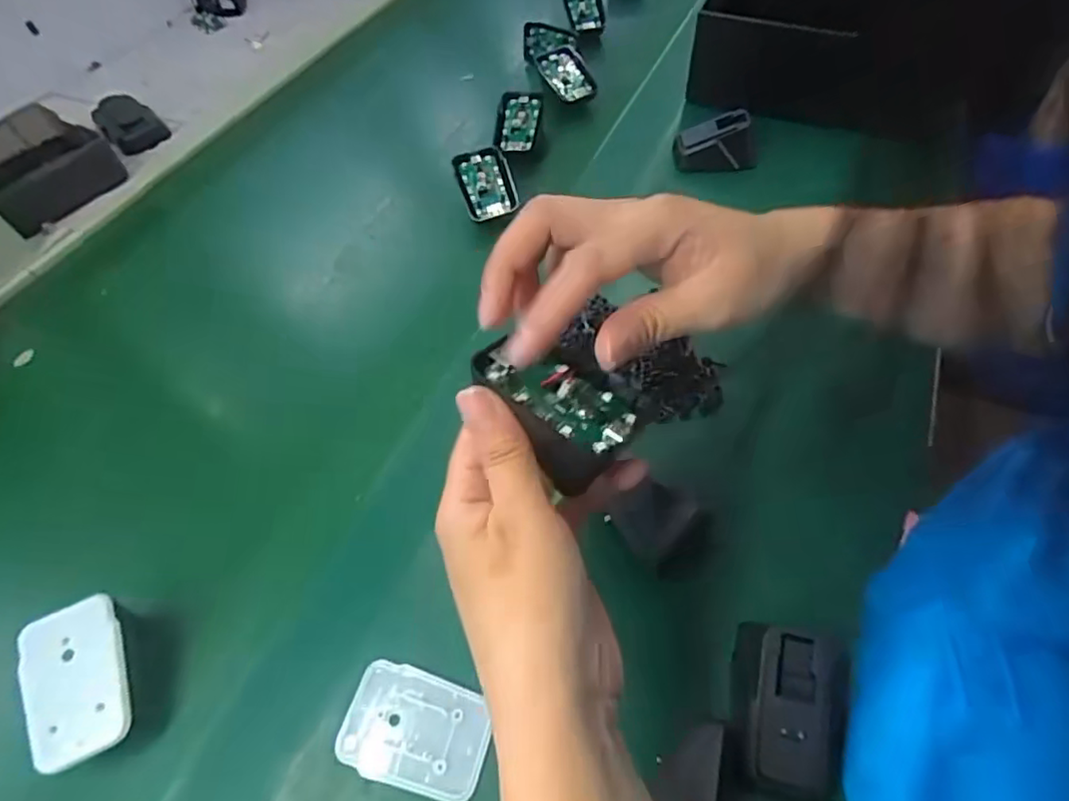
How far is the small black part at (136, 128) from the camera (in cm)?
64.9
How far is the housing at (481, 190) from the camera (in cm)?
52.0
